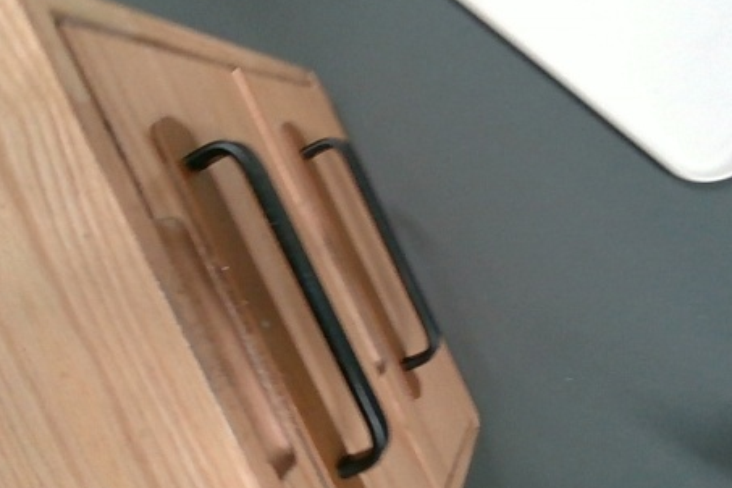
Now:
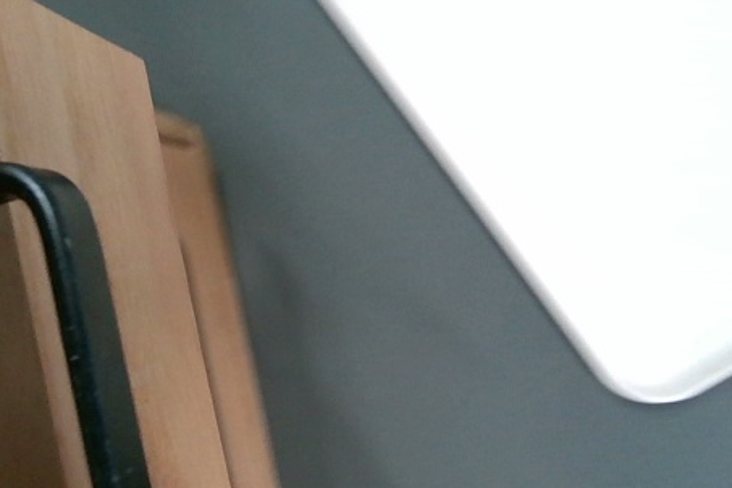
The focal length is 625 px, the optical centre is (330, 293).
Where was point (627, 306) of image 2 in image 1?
[680, 112]
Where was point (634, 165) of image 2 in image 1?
[663, 1]
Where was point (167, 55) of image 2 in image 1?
[269, 19]
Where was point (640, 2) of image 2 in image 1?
out of view
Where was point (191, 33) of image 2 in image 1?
out of view
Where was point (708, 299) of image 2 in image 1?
out of view
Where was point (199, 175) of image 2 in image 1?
[322, 104]
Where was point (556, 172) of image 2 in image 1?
[602, 24]
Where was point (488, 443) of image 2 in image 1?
[594, 248]
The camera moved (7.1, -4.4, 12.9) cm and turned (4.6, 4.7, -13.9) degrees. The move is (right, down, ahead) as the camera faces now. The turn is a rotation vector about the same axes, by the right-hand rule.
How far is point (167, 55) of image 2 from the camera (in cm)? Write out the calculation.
Same point in image 1: (269, 19)
Lens distortion: small
With the camera's turn undone = (269, 19) rotated by (-4.6, -4.7, 13.9) degrees = (280, 62)
Shift in x = 280 - 167 = 113 px
Pixels from centre = 280 - 330 = -50 px
Depth = (focal length × move right - pixels from centre × move ahead) / shift = (625 × 7.1 - (-50) × 12.9) / 113 = (4437.5 - (-645)) / 113 = 5082.5 / 113 = 45.0 cm
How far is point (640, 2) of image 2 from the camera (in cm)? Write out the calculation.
Same point in image 1: out of view, so can't triangulate
Estimated depth ≈ 35.2 cm
